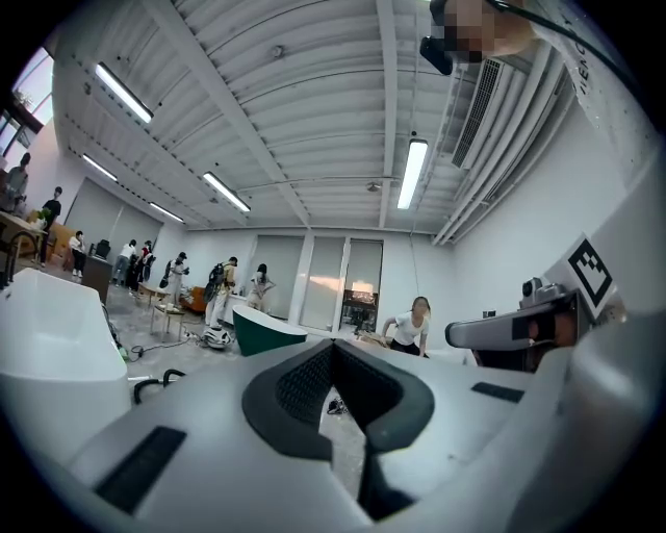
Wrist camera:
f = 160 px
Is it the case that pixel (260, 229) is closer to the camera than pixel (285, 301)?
No.
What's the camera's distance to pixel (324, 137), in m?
Approximately 1.73 meters.
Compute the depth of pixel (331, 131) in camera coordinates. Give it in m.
Approximately 1.63 meters.
